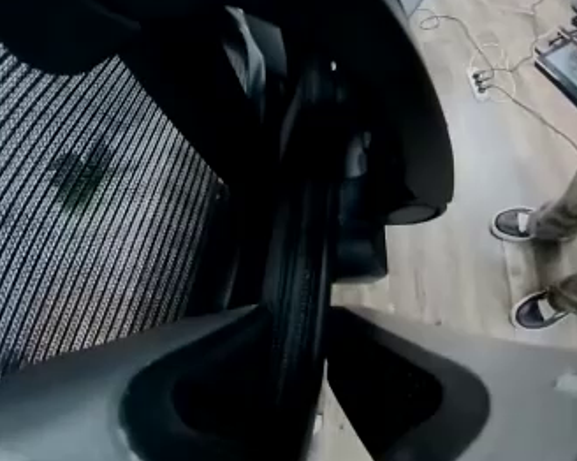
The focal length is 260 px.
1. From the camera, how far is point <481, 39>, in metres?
0.877m
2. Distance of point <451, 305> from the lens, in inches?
30.1in
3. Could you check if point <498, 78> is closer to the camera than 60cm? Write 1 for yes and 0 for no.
0
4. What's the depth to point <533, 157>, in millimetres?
706mm
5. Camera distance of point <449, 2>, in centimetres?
100.6cm
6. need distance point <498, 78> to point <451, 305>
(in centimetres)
94.8cm
